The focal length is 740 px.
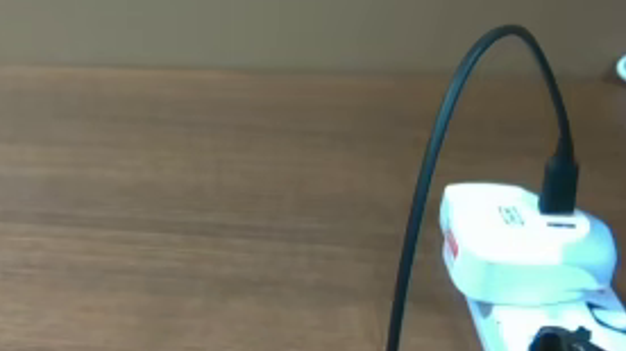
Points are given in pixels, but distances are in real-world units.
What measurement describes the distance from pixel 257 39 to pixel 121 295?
1.019 ft

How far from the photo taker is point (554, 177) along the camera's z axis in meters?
0.364

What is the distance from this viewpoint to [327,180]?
19.46 inches

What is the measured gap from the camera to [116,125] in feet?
1.744

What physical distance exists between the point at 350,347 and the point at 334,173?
156 millimetres

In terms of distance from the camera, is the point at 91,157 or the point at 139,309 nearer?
the point at 139,309

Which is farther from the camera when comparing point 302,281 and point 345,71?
point 345,71

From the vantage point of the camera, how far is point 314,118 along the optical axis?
22.29 inches

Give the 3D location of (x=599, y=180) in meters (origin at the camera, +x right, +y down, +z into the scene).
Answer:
(0.182, 0.001, 0.524)

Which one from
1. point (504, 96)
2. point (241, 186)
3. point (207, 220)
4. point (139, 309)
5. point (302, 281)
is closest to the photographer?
point (139, 309)

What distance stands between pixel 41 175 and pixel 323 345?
22.0cm

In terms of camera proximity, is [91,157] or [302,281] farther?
[91,157]

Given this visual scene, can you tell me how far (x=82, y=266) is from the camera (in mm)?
395

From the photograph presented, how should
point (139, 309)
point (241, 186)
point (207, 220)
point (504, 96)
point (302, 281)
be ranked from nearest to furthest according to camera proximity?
point (139, 309) → point (302, 281) → point (207, 220) → point (241, 186) → point (504, 96)

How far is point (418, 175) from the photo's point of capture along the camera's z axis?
50.0 centimetres

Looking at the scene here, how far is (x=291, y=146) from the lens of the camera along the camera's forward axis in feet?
1.736

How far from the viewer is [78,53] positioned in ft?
2.025

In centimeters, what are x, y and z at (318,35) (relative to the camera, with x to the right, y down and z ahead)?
(0.4, -12.0, 63.1)

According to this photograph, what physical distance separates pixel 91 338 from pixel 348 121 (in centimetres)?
27.9

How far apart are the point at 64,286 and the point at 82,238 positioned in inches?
1.63

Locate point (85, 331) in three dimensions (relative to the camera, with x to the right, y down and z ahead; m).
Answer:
(-0.111, 0.077, 0.355)

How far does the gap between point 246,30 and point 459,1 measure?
17.7cm

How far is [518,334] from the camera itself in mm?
352
